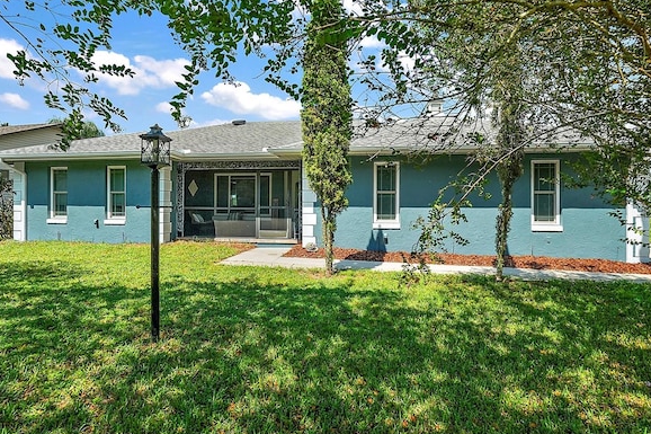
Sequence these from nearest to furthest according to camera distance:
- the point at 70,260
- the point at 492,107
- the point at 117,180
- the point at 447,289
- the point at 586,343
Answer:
the point at 586,343 → the point at 492,107 → the point at 447,289 → the point at 70,260 → the point at 117,180

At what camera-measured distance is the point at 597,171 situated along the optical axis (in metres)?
2.82

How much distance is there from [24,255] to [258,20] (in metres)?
10.3

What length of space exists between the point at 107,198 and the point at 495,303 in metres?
11.6

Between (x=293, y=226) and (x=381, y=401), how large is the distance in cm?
975

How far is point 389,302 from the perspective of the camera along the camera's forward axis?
5.47 metres

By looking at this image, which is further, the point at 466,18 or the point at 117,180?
the point at 117,180

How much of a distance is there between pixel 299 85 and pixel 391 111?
821mm

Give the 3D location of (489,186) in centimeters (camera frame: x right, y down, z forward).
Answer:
(421, -78, 930)

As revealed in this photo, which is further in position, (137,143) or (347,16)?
(137,143)

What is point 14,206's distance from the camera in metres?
11.9

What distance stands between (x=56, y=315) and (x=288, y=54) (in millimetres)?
4569

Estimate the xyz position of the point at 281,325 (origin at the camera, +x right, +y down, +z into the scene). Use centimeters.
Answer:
(-56, 135, 449)

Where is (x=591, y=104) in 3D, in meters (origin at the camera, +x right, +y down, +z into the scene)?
(2.19, -0.92, 2.98)

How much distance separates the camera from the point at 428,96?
10.2 ft

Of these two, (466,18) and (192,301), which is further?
(192,301)

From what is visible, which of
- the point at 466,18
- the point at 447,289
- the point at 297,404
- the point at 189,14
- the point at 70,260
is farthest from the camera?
the point at 70,260

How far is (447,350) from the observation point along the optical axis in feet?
12.6

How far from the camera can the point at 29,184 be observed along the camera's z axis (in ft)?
39.1

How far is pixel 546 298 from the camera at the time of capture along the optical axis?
5.81 m

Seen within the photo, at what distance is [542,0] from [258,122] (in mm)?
16060

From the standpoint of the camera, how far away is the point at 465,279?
23.1ft

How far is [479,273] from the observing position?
25.0ft
